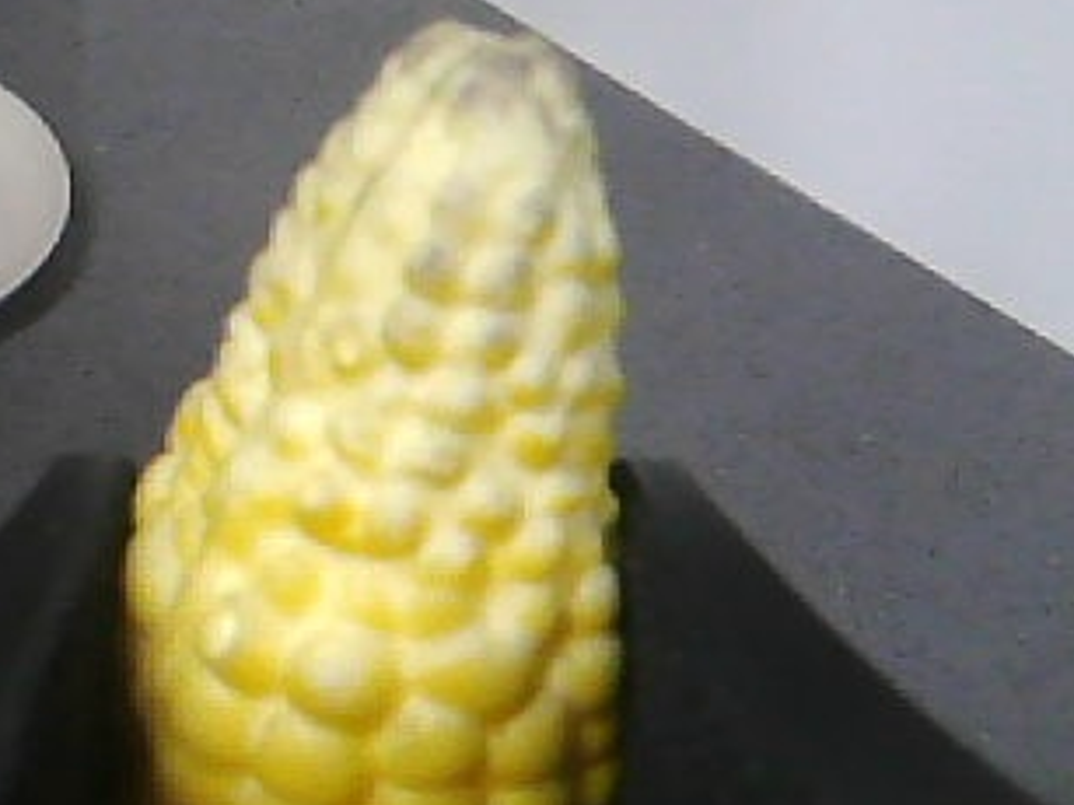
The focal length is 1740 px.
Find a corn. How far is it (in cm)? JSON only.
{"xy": [369, 579], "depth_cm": 10.0}
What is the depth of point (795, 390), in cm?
82.5
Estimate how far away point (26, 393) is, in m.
0.729
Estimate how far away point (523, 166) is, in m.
0.108
